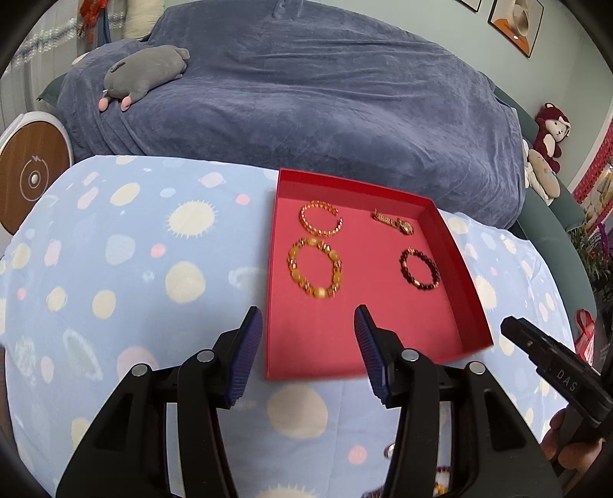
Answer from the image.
For the spot at (475, 232) versus the spot at (253, 195), the deeper object is the spot at (475, 232).
The spot at (374, 353) is at a depth of 8.3 centimeters.
Seen from the camera, the blue spotted cloth at (134, 268) lies at a depth of 20.9 centimeters.
Comparing how far the watch at (397, 224) and the spot at (477, 347) are from the camera, the nearer is the spot at (477, 347).
The red tray at (471, 307) and the spot at (165, 115) sit about 93.5 centimeters from each other.
